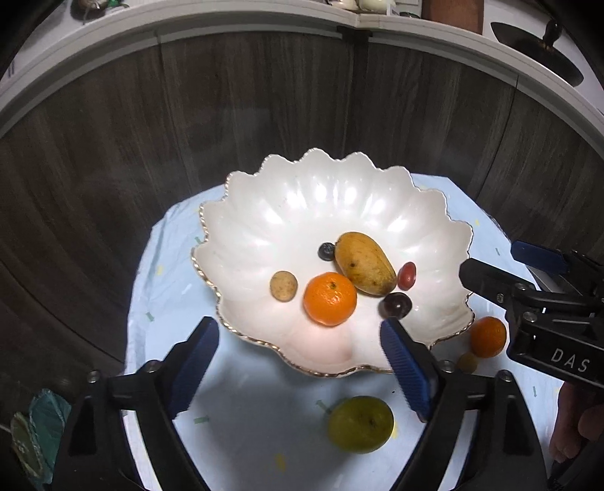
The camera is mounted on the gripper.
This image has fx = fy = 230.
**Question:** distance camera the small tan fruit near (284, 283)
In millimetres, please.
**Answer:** 204 mm

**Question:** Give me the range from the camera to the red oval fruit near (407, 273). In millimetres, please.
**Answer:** 223 mm

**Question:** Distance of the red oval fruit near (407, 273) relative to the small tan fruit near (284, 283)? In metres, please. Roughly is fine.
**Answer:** 0.13 m

